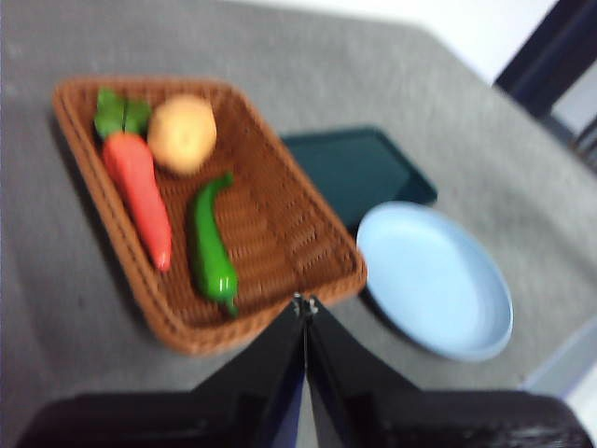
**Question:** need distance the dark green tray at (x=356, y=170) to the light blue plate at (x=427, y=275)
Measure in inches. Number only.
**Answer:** 6.7

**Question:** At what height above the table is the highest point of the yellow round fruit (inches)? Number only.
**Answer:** 2.7

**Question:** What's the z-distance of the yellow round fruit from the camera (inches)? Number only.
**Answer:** 15.5

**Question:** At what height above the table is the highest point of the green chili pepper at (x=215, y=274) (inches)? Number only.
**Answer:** 1.7

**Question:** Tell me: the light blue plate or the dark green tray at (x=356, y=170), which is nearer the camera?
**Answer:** light blue plate

